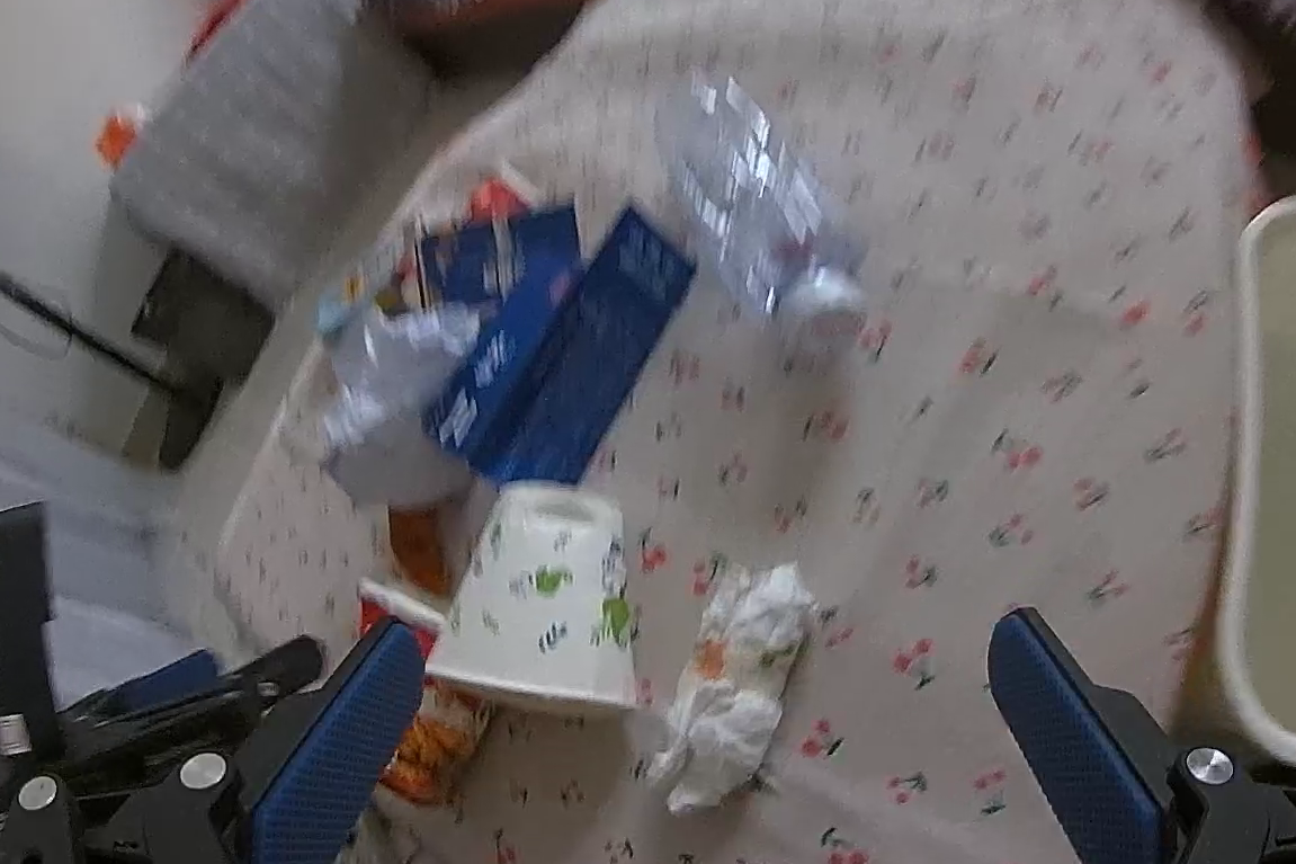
Which of the two, the blue box or the crumpled tissue, is further from the camera? The blue box.
Q: distance between the cherry-print cloth at (1003, 472) and the crumpled tissue at (739, 685)? 12 centimeters.
The upturned paper cup less wide than 4 centimeters? Write 1 for yes and 0 for no. 0
